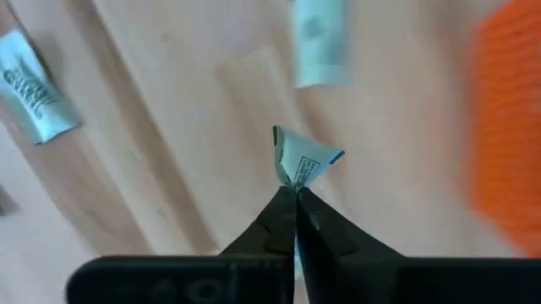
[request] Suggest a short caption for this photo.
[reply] Gripper picking up a small packet
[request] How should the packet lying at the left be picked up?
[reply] Pinch it gently across its narrow width so the wrapper doesn't tear.
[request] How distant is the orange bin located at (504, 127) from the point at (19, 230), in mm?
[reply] 313
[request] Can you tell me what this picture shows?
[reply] A black gripper holds a small pale blue-green packet above a light wooden surface, with two similar packets lying nearby and a blurry orange object at the right.
